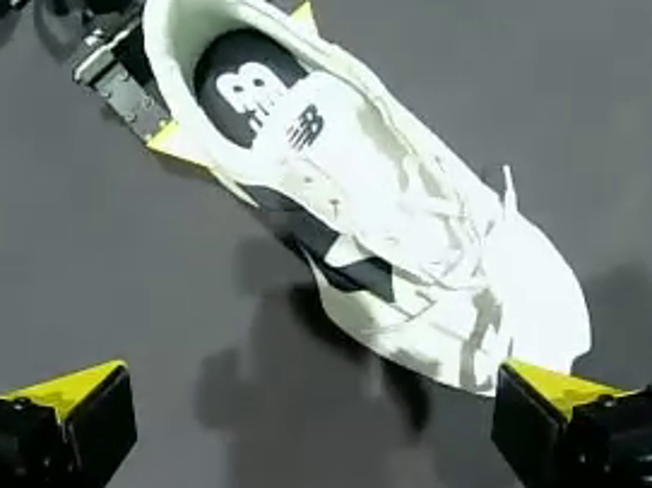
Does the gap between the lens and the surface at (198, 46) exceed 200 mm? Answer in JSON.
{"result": true}

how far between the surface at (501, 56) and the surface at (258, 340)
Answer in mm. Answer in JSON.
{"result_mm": 244}

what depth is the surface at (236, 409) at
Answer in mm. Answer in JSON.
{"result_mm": 304}

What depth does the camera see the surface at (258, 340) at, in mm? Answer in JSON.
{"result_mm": 307}

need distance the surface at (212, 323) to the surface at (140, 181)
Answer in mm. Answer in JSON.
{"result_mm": 102}

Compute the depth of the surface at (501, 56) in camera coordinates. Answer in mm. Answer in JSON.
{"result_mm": 314}

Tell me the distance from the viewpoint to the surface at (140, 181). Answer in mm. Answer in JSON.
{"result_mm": 313}

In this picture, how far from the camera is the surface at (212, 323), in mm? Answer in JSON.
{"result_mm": 307}

